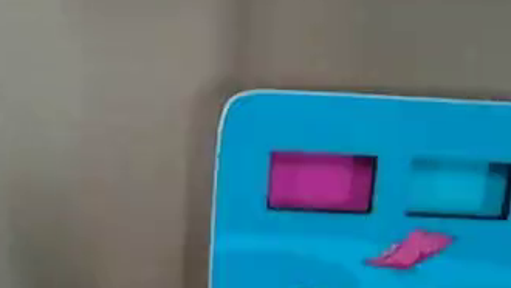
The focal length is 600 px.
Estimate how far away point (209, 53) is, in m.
0.14
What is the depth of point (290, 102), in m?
0.13
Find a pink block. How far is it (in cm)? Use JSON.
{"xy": [305, 180], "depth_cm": 13.6}
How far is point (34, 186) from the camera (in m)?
0.14
